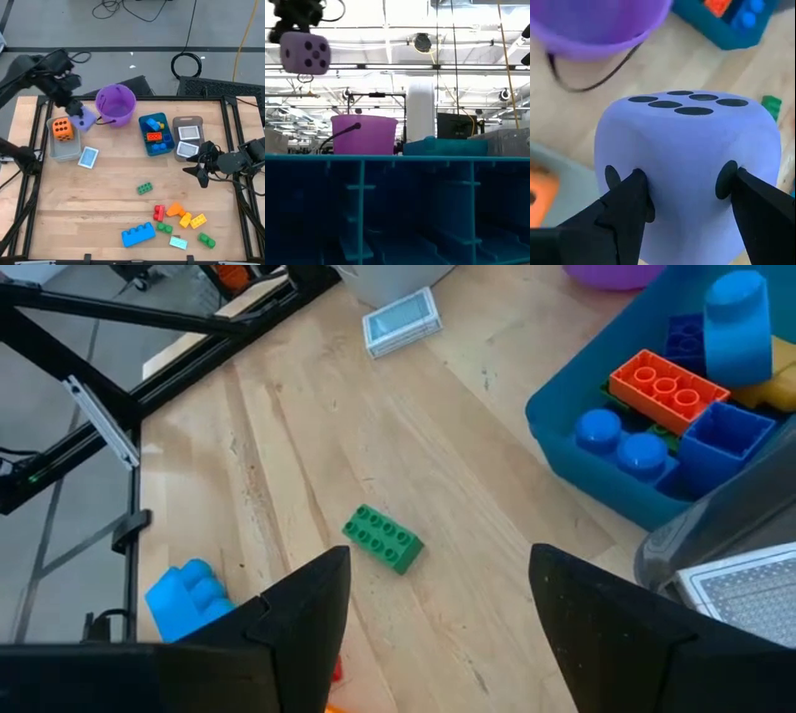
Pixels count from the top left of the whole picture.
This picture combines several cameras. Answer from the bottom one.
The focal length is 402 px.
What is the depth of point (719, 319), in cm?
24.7
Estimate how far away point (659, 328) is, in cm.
31.1
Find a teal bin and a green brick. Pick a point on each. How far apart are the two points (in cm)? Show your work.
Teal bin: at (564, 412), depth ≈ 29.7 cm
Green brick: at (382, 539), depth ≈ 32.4 cm
Offset across the image ≈ 16.7 cm
Depth offset = 32.4 - 29.7 = 2.7 cm
Total distance = √(offset across the image² + depth offset²) = √(16.7² + 2.7²) = 16.9 cm
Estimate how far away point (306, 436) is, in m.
0.46
